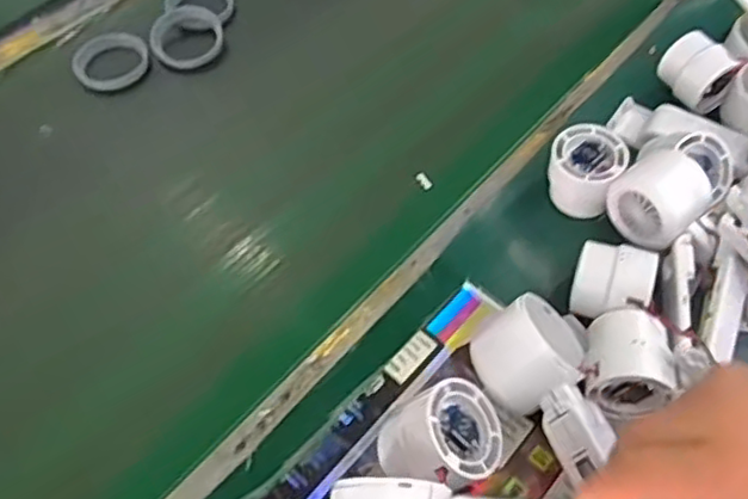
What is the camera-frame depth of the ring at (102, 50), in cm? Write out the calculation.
Opposite edges: (70, 62), (151, 62)
True span across the view ≈ 7.1 cm
Span in pixels = 151 - 70 = 81 px
Focal length ≈ 730 px
Distance from the camera = focal length × true span / span in pixels = 730 × 7.1 / 81 = 64.0 cm
